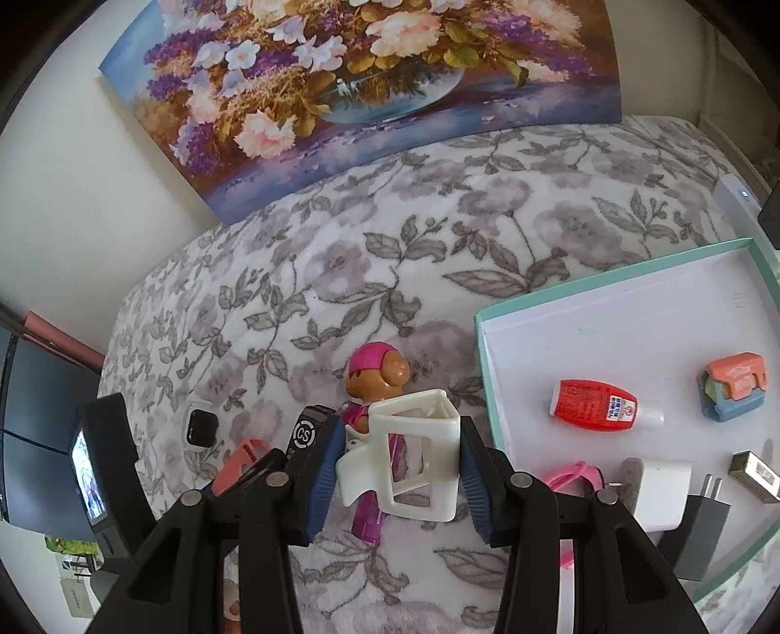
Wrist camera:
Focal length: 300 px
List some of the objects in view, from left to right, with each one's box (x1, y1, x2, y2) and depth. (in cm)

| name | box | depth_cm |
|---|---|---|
| small black square object | [187, 409, 218, 448] | 24.1 |
| toy figure | [340, 341, 410, 544] | 17.7 |
| pink plastic ring | [542, 461, 604, 569] | 13.4 |
| red glue bottle | [550, 379, 664, 432] | 13.7 |

